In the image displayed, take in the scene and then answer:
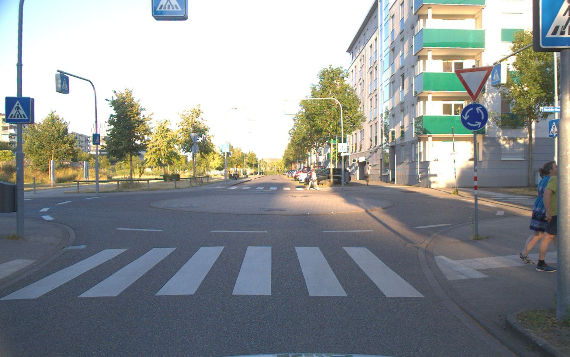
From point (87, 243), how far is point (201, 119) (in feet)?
109

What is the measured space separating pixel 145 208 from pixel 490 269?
14.4 meters

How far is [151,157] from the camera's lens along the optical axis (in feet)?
170

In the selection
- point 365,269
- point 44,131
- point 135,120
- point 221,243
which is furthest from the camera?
point 44,131

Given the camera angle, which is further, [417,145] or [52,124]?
[52,124]

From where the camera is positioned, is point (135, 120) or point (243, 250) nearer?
point (243, 250)

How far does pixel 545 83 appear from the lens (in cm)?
2686

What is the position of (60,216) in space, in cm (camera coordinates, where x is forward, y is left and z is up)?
(1689, 808, -137)

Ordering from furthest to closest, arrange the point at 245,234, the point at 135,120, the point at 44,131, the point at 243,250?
the point at 44,131
the point at 135,120
the point at 245,234
the point at 243,250

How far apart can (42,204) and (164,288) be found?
1778 cm

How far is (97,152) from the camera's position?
27.2m

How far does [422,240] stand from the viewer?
36.8 ft

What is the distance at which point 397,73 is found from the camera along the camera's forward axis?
137 ft

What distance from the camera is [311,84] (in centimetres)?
3926

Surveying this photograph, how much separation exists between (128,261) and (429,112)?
28324mm

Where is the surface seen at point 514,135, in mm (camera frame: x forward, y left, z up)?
(33736, -15830, 2678)

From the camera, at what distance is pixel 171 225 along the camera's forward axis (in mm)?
14063

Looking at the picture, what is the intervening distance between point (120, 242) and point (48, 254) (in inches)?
65.9

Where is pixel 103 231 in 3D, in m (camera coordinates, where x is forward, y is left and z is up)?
(13.21, 5.14, -1.46)

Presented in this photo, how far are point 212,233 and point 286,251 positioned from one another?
3345 mm

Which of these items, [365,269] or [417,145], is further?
[417,145]

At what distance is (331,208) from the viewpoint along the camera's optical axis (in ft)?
62.2

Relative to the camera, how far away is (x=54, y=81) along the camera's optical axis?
2288cm
